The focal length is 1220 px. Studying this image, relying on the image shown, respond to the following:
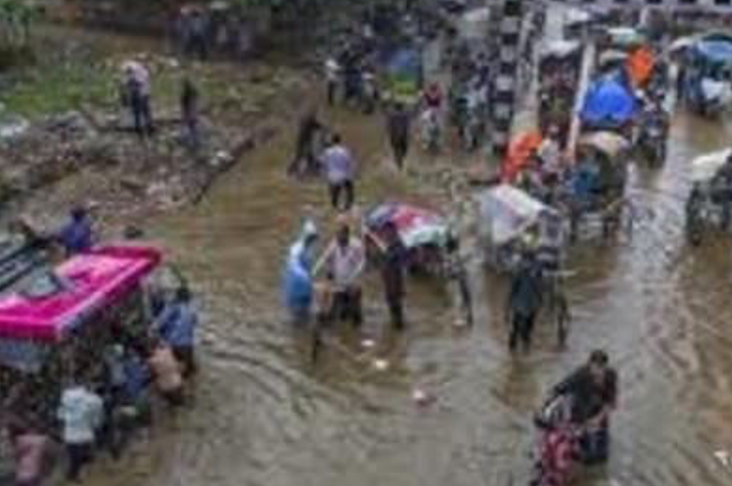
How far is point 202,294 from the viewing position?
1731 cm

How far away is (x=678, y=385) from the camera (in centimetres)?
1453

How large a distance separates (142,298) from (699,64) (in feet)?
73.9

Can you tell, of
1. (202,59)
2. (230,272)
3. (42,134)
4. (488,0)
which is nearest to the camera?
(230,272)

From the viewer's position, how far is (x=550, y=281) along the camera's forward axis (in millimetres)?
15851

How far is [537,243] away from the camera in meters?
16.4

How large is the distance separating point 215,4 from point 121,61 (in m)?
3.34

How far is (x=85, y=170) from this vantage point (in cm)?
2334

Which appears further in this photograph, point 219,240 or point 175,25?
point 175,25

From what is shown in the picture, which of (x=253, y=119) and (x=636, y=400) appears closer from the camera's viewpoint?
(x=636, y=400)

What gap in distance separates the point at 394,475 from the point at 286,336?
3.87 m

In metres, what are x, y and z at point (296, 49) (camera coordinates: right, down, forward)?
(-2.13, -5.92, 37.44)

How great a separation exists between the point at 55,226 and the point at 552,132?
9183mm

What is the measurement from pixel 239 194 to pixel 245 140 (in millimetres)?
3937

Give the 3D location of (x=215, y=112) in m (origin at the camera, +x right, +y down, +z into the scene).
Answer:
(-3.55, -3.09, 28.82)

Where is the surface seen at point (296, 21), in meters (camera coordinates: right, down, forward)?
(-2.24, -7.11, 39.27)

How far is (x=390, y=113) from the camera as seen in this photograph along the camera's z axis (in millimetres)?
24927

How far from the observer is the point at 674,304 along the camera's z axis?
17.3 m

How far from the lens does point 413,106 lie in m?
28.1

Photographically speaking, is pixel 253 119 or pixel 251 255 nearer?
pixel 251 255

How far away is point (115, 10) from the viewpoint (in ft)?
140

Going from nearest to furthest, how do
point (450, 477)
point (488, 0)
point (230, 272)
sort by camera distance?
1. point (450, 477)
2. point (230, 272)
3. point (488, 0)

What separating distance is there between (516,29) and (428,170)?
10.8ft
